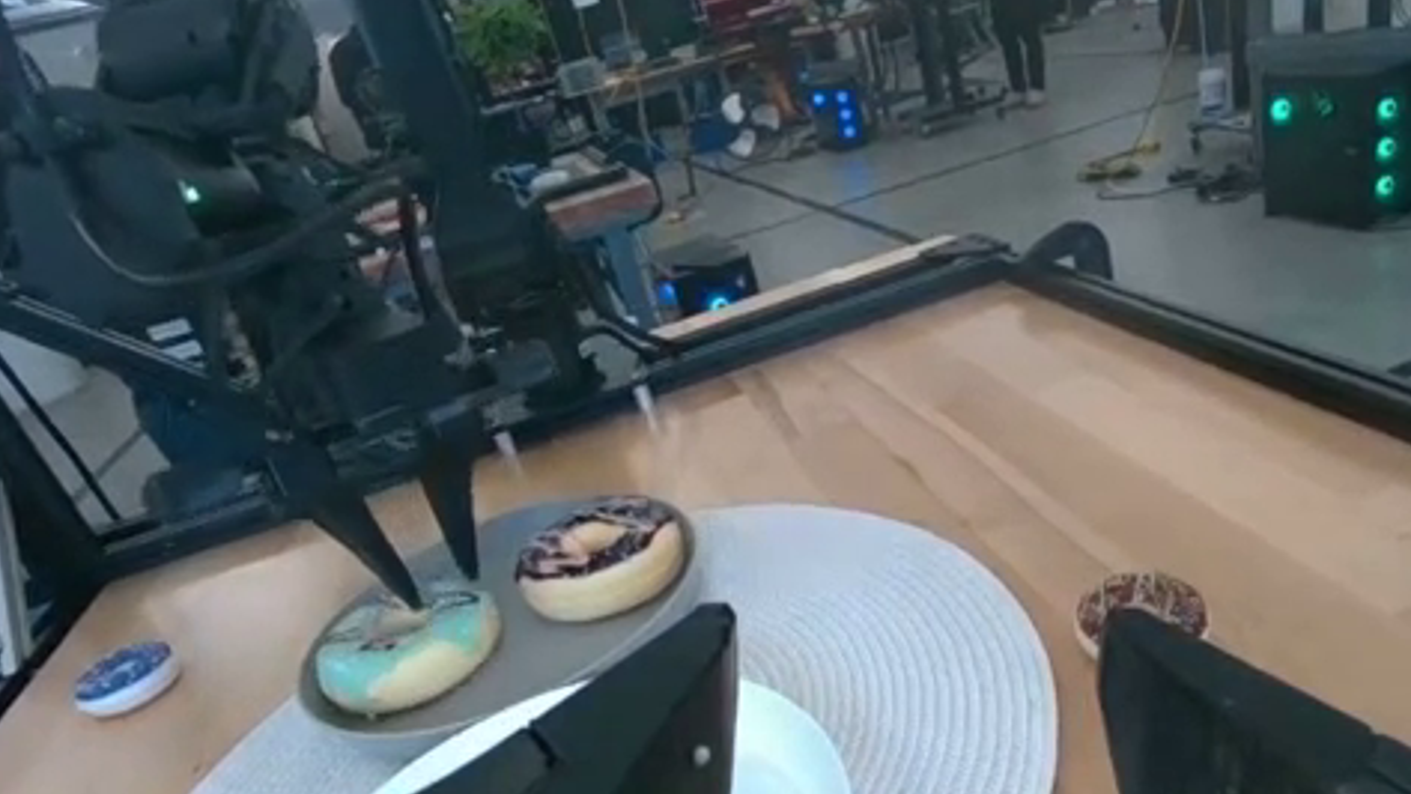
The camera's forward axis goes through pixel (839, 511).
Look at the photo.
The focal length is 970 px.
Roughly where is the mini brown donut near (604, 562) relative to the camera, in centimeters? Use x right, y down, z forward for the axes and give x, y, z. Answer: (-10.8, 2.9, 45.2)
